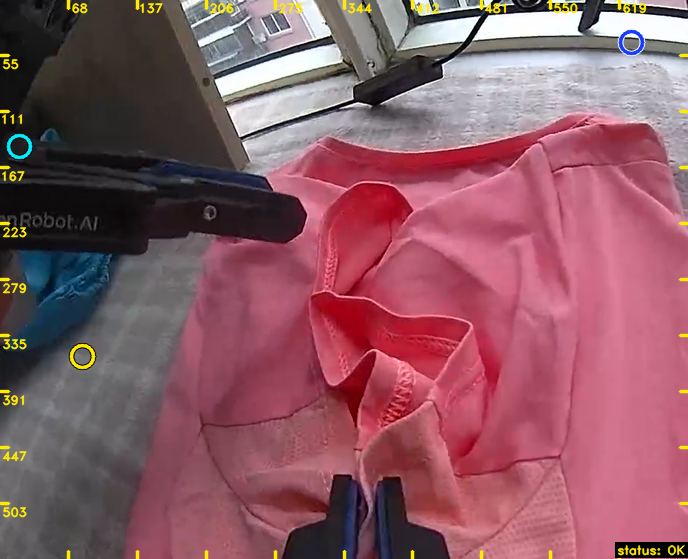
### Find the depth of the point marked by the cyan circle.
141 millimeters.

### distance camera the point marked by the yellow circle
352 millimeters.

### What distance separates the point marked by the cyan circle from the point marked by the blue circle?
395 millimeters.

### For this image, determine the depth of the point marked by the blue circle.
277 millimeters.

